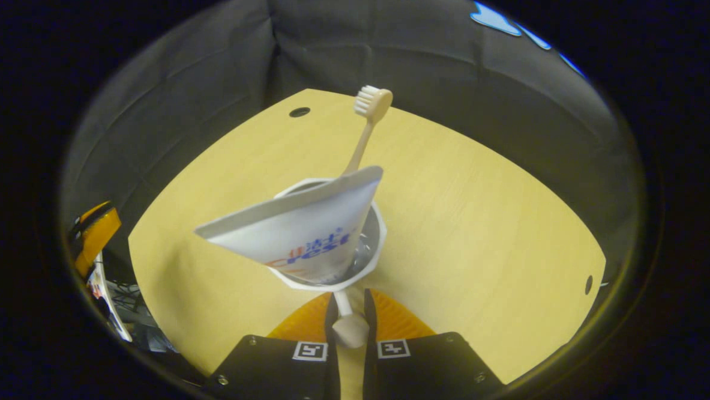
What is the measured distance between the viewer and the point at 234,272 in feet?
0.746

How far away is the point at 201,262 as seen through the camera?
0.772 feet

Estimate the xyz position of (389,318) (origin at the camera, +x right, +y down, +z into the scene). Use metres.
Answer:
(0.022, 0.079, 0.094)

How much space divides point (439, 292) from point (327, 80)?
2.407 feet

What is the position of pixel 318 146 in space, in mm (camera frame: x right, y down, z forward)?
(-70, -119, 361)

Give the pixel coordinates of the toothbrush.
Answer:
[368,128]

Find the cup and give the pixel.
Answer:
[373,254]

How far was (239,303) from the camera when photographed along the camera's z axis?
0.657 feet

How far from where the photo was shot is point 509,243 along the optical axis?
0.730 feet

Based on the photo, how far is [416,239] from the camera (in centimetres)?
24.5

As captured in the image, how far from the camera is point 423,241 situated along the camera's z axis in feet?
0.797

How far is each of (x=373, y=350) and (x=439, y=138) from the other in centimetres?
41.4

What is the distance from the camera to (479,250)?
0.738 ft

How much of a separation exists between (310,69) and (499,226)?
2.598 ft

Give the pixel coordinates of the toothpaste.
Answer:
[300,230]

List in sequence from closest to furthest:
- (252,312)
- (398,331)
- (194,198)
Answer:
(398,331), (252,312), (194,198)

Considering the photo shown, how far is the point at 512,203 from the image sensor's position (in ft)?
0.858

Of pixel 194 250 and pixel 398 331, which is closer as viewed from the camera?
pixel 398 331

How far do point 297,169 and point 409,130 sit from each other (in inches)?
9.72

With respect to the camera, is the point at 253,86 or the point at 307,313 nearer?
the point at 307,313
